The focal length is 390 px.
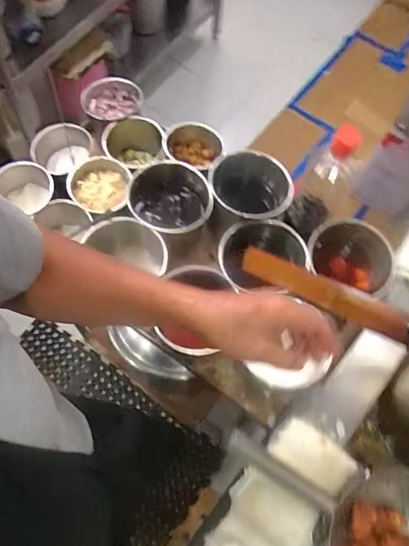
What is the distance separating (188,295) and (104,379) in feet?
3.415

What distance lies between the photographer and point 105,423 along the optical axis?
4.139 ft

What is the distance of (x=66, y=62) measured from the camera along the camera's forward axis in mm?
1495

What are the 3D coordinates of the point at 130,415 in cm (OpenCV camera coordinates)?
(-25.7, 49.4, 126.7)

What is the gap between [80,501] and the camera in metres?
1.139

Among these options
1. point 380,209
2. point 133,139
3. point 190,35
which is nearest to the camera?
point 133,139

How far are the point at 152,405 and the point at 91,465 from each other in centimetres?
29.2

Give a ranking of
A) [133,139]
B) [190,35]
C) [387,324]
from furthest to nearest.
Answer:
[190,35] > [133,139] > [387,324]

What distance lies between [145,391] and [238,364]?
2.210ft

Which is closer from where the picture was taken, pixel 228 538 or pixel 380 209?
pixel 228 538

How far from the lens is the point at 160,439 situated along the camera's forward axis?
1.229 metres

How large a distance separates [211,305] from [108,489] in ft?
3.612

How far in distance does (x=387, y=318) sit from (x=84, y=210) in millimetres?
526

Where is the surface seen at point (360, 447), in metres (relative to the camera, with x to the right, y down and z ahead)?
(0.258, 0.293, 0.629)

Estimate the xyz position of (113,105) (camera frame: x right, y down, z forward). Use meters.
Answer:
(-0.199, -0.340, 0.912)

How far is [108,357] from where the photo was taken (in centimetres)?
124.7

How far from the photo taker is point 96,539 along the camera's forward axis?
42.50 inches

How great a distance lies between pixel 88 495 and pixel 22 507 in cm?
21.1

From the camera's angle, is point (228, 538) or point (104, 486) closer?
point (228, 538)

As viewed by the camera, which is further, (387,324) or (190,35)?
(190,35)

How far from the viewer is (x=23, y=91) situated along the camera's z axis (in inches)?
50.34

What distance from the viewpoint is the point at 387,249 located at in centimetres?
74.4

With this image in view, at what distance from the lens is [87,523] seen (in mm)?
1107
